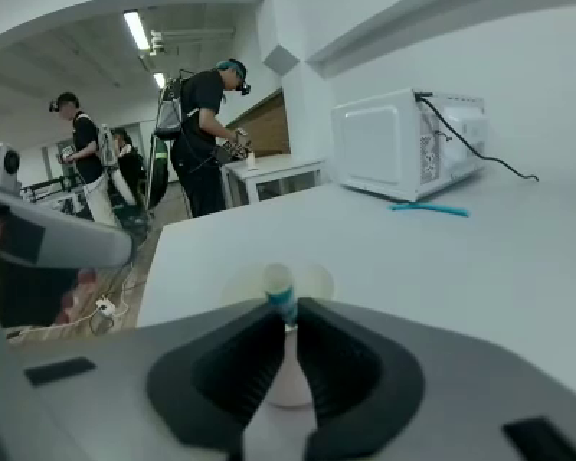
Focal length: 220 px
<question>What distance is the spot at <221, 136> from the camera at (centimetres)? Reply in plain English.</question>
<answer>The camera sees the spot at <221, 136> at a depth of 118.4 centimetres.</answer>
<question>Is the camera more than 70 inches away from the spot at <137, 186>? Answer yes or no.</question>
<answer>yes</answer>
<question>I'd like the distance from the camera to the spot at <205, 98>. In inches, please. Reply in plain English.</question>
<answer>The z-distance from the camera to the spot at <205, 98> is 41.4 inches.</answer>
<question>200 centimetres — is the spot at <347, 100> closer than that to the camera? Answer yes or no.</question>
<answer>yes</answer>
